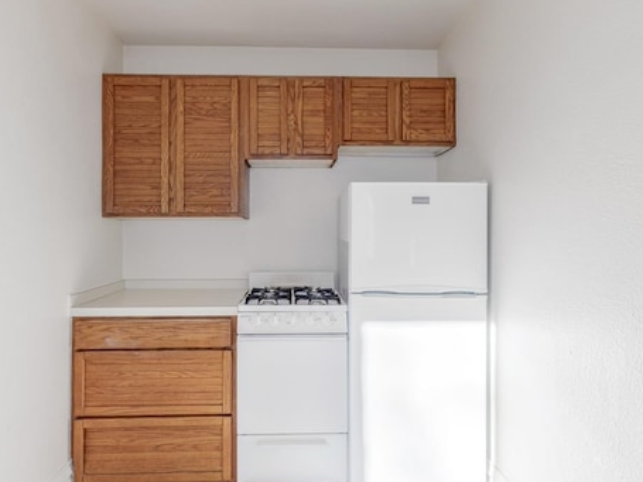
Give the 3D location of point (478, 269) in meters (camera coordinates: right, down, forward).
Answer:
(0.73, 0.13, 2.29)

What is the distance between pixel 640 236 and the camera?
1.33 meters

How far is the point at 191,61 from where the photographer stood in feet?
9.74

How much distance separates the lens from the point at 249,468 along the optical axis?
2.33m

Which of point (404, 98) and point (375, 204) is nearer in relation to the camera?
point (375, 204)

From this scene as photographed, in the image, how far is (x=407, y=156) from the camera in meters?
3.16

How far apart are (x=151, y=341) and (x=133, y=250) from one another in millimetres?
938

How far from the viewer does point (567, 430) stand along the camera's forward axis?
1.70 metres

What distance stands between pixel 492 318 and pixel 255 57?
2.07m

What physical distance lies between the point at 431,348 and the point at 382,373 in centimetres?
26

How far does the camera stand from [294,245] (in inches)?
123

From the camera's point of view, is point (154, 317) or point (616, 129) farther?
point (154, 317)

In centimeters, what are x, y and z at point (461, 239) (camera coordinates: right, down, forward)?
(65, -1, 228)

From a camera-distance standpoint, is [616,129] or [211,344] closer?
[616,129]

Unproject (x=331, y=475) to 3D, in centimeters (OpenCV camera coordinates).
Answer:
(4, 112, 236)

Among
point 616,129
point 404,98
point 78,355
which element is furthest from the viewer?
point 404,98

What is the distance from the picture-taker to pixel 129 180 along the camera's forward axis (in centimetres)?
263

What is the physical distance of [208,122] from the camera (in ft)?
8.65

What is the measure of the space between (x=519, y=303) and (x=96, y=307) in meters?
1.91

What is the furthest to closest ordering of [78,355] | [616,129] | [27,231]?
[78,355] > [27,231] > [616,129]

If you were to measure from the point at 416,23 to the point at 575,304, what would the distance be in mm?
1795

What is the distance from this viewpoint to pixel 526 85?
6.43 feet

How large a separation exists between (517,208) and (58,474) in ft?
7.61
